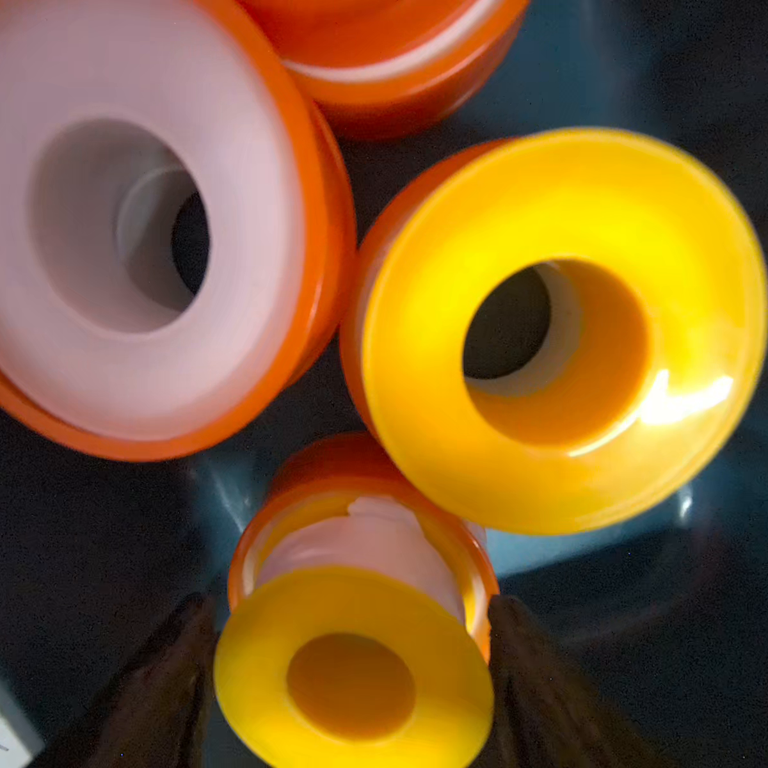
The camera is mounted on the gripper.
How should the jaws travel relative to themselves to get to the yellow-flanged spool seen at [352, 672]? 0.1 cm to the left, 0.7 cm down and 0.7 cm back
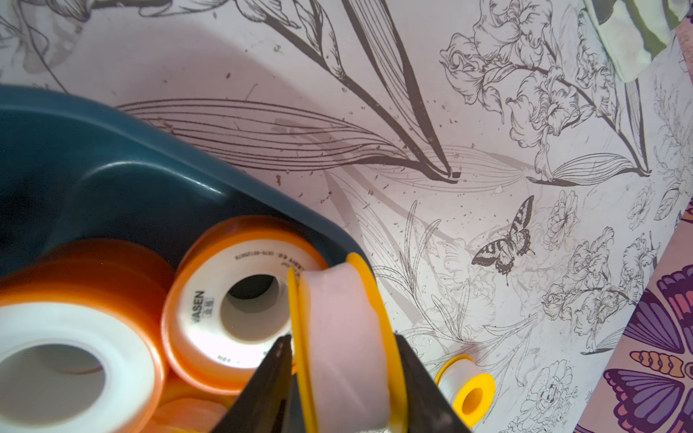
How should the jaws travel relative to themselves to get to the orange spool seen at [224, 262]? 4.7 cm to the left, 2.8 cm up and 1.6 cm forward
